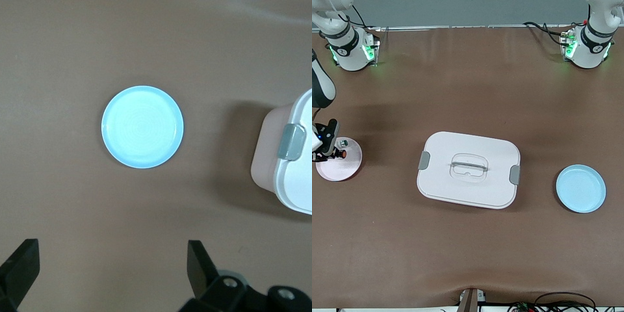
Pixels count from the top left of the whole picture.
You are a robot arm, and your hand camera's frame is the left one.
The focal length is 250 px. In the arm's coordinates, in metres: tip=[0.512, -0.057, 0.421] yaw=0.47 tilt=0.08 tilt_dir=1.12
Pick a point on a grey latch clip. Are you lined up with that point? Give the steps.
Grey latch clip: pixel (293, 141)
Going straight down, the gripper lands at: (113, 178)
Offset right in the picture ≈ 0.325 m
Offset up in the picture ≈ 0.076 m
Picture right, in the arm's axes = (cos(yaw), sin(yaw)) = (cos(0.47), sin(0.47)) = (0.892, 0.453)
Picture up, in the arm's axes = (-sin(yaw), cos(yaw)) = (-0.453, 0.892)
Move = offset right × picture right + offset up × picture up = 0.325 × (0.892, 0.453) + 0.076 × (-0.453, 0.892) = (0.255, 0.215) m
Goal = tip + move = (0.512, -0.057) + (0.255, 0.215) = (0.767, 0.158) m
Distance to move = √(0.255² + 0.215²) = 0.334 m
Lined up (within 0.02 m)? 0.334 ≥ 0.02, so no
